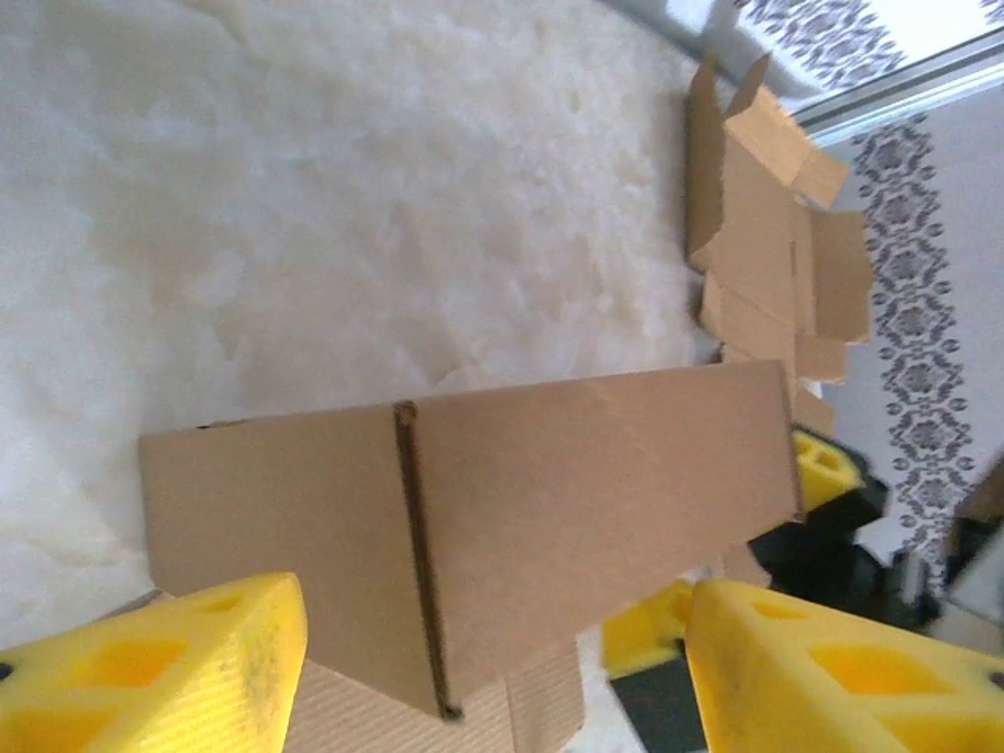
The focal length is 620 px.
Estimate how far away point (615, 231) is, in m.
0.408
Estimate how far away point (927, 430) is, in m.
0.630
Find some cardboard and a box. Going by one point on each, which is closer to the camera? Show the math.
Cardboard: pixel (458, 532), depth ≈ 10.1 cm
Box: pixel (786, 267), depth ≈ 59.6 cm
Comparison: 10.1 < 59.6
Answer: cardboard
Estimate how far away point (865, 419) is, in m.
0.672
